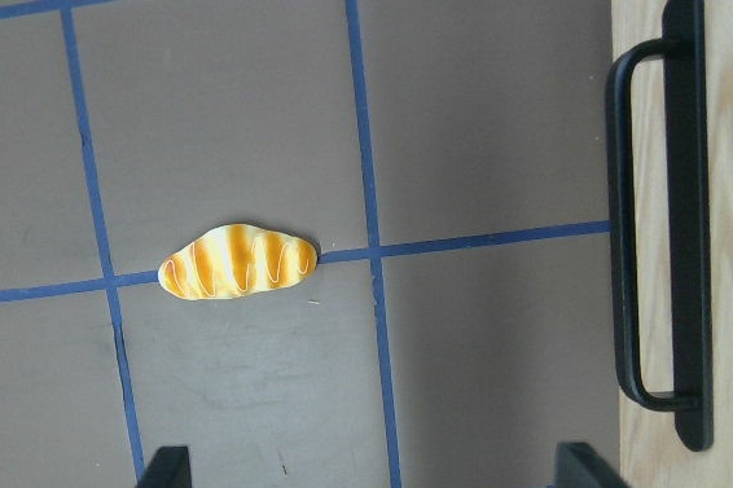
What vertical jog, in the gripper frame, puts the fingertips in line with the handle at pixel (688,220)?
0.051 m up
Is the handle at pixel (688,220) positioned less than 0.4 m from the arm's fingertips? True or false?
true
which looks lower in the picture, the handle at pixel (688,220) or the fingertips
the fingertips
